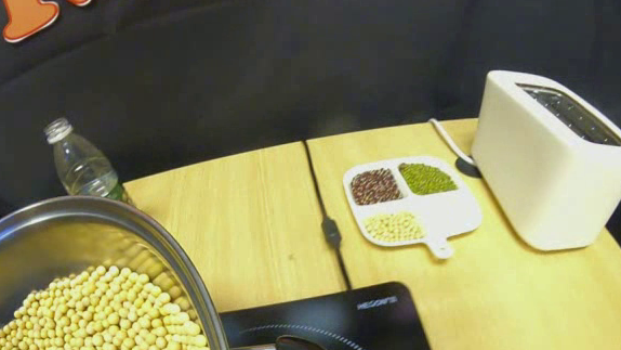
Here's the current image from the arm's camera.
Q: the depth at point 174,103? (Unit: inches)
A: 22.1 inches
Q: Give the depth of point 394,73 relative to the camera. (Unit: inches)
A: 23.8 inches
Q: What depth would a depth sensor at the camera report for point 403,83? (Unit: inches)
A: 24.4 inches
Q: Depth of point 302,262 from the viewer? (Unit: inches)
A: 11.1 inches
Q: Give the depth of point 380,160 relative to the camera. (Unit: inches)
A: 15.9 inches
